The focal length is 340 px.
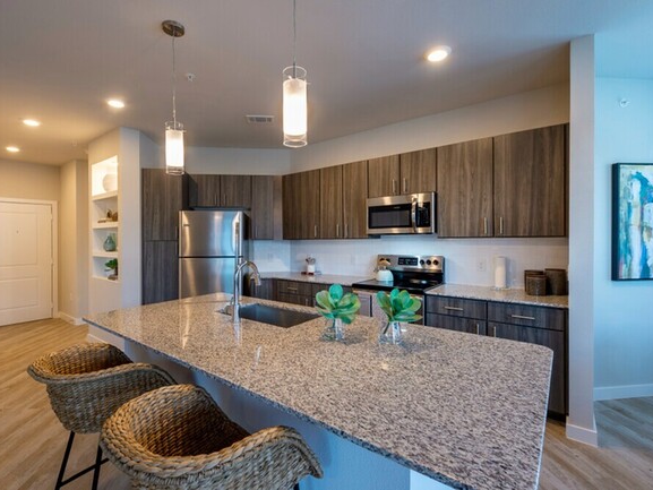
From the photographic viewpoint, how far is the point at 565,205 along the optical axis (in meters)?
2.60

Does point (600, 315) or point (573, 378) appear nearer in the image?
point (573, 378)

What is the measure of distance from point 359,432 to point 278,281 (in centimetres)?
335

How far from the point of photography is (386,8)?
190 centimetres

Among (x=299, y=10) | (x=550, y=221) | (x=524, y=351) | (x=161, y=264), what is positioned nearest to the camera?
(x=524, y=351)

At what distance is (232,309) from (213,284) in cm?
190

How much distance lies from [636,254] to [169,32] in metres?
3.81

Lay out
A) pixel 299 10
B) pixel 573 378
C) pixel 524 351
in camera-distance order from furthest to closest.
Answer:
pixel 573 378 > pixel 299 10 > pixel 524 351

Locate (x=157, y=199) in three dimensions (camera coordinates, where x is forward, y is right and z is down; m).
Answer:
(3.92, -1.98, -0.53)

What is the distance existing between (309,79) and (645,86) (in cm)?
280

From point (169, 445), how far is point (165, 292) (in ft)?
10.2

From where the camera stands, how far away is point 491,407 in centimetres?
91

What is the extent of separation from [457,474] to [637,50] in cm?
317

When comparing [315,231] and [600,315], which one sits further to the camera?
[315,231]

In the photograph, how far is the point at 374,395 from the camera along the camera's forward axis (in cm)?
98

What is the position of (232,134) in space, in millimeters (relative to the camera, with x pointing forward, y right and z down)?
(4061, -1139, -1342)

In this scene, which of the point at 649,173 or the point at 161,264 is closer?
the point at 649,173

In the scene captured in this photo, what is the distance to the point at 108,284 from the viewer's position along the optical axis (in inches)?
159

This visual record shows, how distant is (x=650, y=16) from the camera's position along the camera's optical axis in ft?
6.61

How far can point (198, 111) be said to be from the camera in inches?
132

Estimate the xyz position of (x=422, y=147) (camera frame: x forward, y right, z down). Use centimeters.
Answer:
(363, 103, -104)

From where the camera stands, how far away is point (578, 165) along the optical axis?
2.19 metres

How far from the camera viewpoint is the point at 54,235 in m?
5.69
